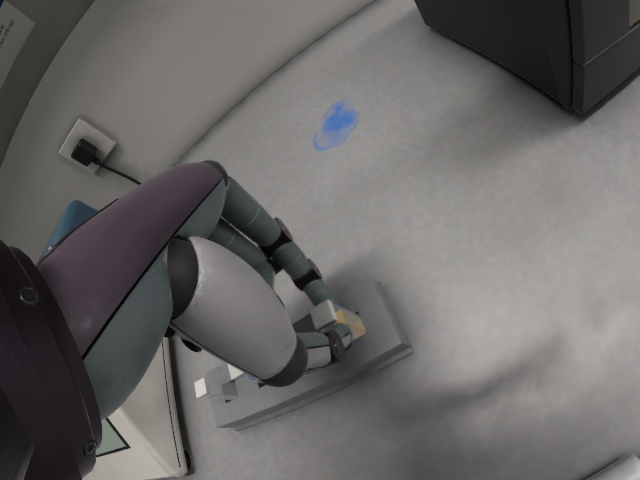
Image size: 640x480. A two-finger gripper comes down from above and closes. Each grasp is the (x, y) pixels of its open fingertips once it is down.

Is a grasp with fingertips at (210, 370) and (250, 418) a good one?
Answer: Yes

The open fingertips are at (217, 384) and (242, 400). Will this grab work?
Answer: Yes

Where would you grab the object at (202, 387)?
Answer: [[216, 397], [243, 383]]

